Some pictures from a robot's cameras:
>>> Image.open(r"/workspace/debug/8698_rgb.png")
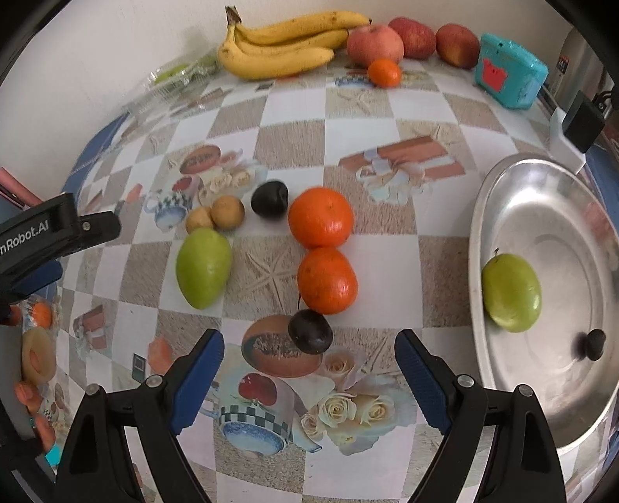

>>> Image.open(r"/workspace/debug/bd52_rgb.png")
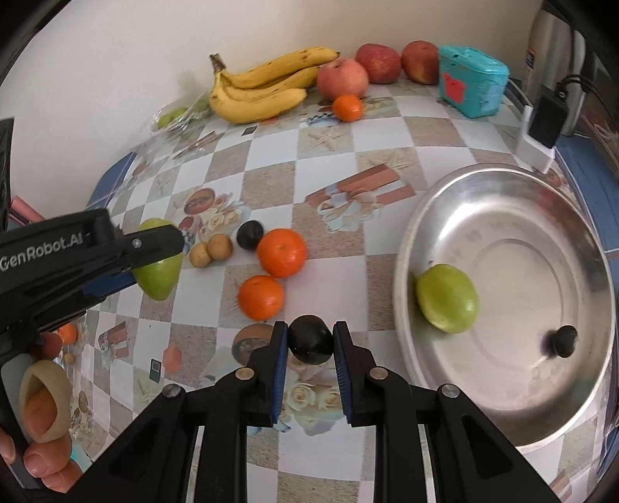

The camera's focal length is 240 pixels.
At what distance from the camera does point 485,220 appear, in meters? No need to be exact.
0.17 m.
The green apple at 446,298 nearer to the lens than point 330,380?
Yep.
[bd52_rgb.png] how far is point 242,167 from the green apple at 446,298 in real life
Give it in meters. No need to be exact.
0.26 m.
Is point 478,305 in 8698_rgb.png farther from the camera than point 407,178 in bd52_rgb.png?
Nope.
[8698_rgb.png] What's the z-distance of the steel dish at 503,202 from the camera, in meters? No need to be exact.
0.13 m.
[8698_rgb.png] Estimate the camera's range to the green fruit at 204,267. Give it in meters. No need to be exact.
0.14 m.
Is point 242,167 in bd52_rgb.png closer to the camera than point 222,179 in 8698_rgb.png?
Nope.
